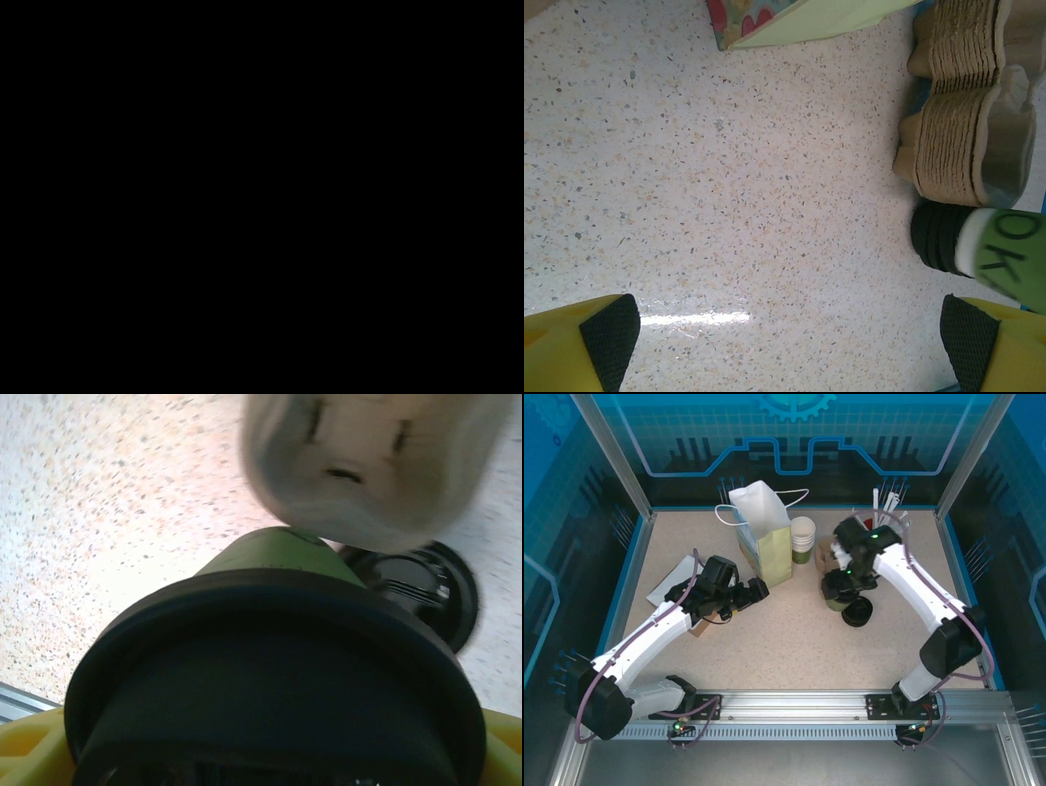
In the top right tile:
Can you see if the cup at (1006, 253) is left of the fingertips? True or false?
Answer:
False.
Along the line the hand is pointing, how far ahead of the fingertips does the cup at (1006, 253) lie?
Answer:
5.7 inches.
